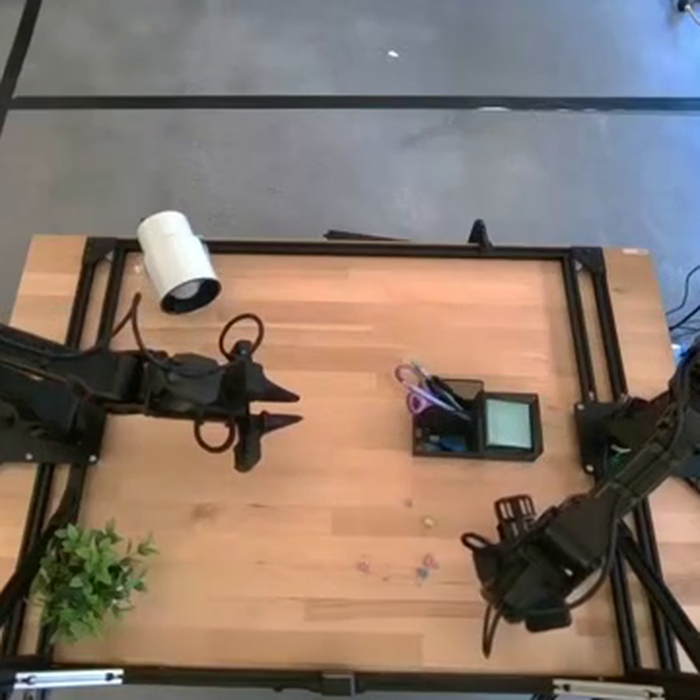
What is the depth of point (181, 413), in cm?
79.9
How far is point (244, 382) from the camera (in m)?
0.78
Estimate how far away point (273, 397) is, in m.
0.89
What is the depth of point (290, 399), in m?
0.90
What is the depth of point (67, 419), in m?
0.92
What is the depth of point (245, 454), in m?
0.79
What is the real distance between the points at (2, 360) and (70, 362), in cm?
7.3
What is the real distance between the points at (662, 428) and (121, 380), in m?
0.62
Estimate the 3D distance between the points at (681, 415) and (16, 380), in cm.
82.7
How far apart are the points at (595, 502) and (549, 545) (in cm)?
7.5
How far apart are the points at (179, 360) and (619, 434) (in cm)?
64.8
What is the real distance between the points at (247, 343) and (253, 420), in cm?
11.7
